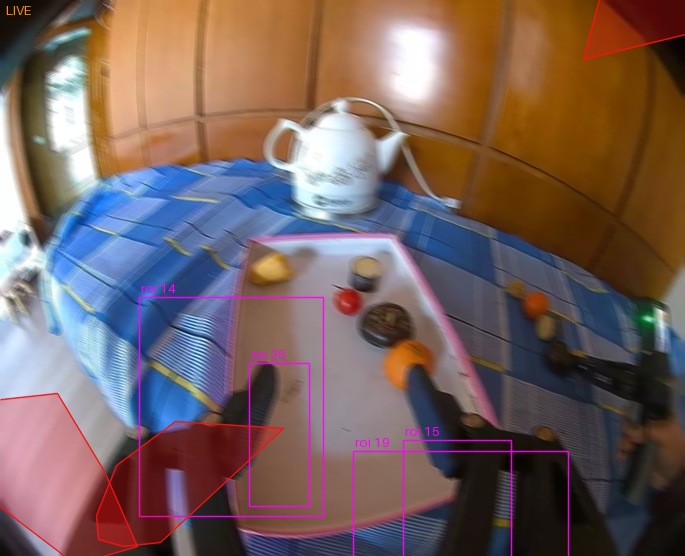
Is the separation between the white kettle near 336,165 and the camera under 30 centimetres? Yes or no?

no

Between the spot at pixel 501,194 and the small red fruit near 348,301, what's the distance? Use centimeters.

approximately 45.3 centimetres

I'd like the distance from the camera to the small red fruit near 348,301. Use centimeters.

approximately 25.2 centimetres

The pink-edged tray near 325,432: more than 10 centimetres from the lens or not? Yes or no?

yes

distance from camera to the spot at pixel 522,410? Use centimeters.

approximately 19.6 centimetres

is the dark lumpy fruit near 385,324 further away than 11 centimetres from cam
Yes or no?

yes

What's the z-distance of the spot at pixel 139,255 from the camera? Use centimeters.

approximately 32.1 centimetres

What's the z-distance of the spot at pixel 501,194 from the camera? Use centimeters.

approximately 45.6 centimetres

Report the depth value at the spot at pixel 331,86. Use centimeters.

approximately 43.5 centimetres

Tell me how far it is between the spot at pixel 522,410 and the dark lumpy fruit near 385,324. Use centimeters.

approximately 16.8 centimetres

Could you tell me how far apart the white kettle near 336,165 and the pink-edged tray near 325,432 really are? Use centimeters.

approximately 34.6 centimetres

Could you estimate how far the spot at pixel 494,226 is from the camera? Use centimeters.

approximately 50.4 centimetres

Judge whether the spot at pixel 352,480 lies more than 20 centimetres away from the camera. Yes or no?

no

